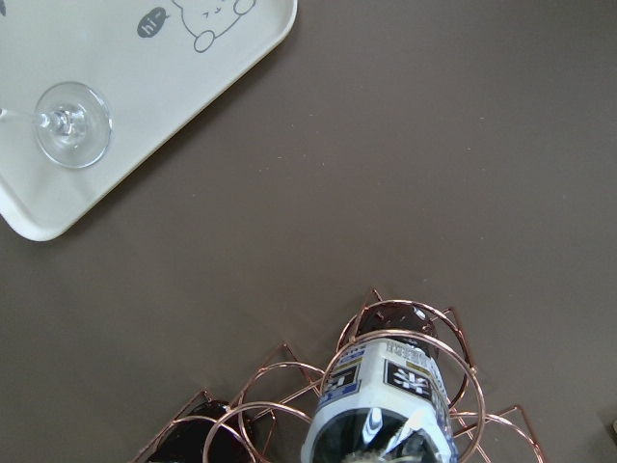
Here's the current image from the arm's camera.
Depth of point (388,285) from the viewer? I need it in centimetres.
Its depth is about 35.0 centimetres.

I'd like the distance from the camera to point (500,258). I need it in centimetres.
Around 33.5 centimetres.

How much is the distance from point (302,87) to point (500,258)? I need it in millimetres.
roughly 197 millimetres

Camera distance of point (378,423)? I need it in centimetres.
It's 17.4 centimetres away.

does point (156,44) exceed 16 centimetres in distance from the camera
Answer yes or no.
Yes.

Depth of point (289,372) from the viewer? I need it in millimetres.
373 millimetres.

